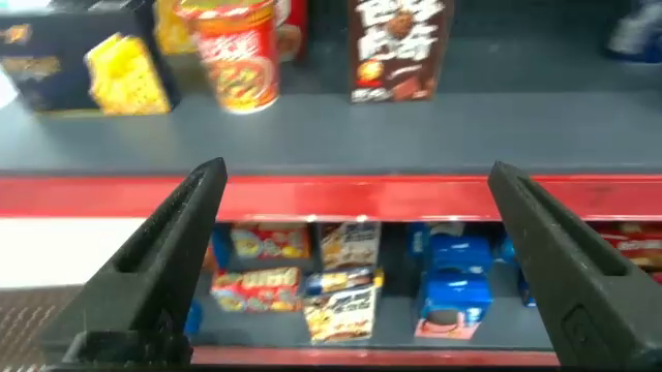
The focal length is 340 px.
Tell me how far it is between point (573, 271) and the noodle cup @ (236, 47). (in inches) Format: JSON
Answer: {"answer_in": 11.7}
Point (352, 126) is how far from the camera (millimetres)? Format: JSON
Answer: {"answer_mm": 332}
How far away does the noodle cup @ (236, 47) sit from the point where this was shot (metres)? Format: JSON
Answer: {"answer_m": 0.298}
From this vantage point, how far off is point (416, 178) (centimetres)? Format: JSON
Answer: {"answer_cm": 28.5}
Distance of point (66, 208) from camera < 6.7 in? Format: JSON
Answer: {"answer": false}
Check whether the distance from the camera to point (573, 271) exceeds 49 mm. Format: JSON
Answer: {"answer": true}
